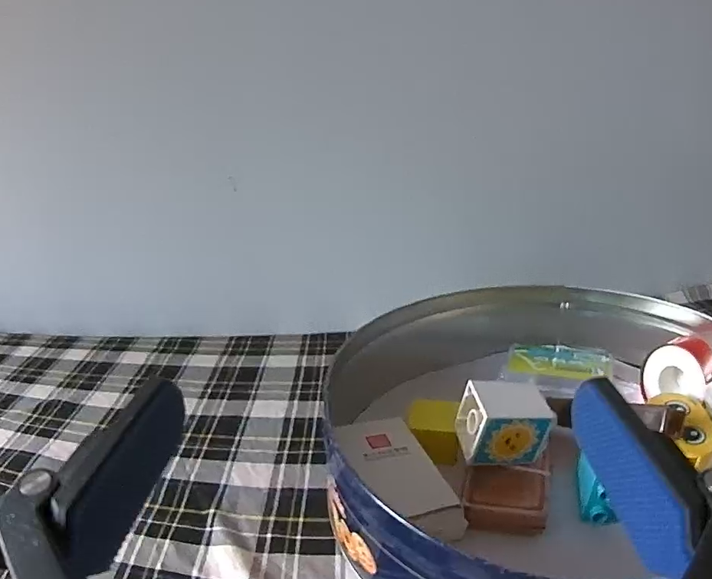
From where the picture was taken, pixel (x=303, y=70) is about 367 millimeters away.
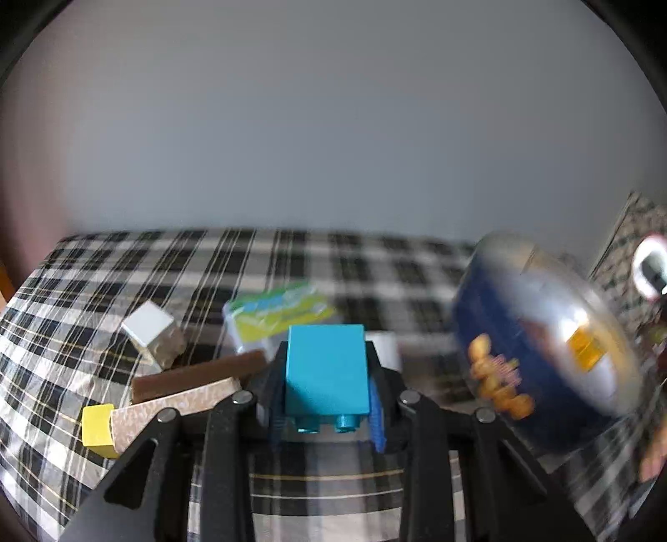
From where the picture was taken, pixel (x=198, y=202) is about 306 millimeters away.
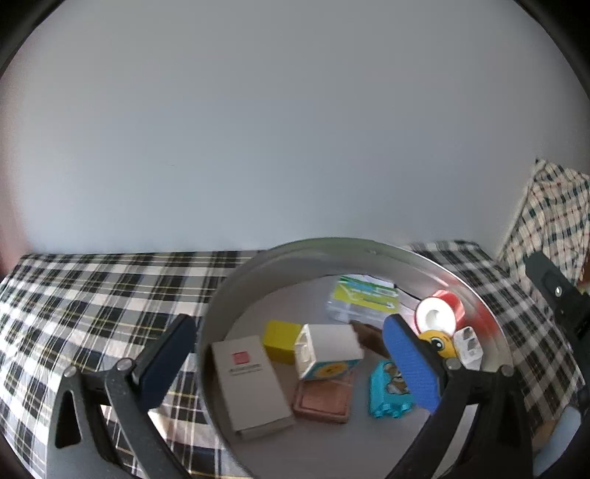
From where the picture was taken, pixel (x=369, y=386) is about 158 millimeters away.
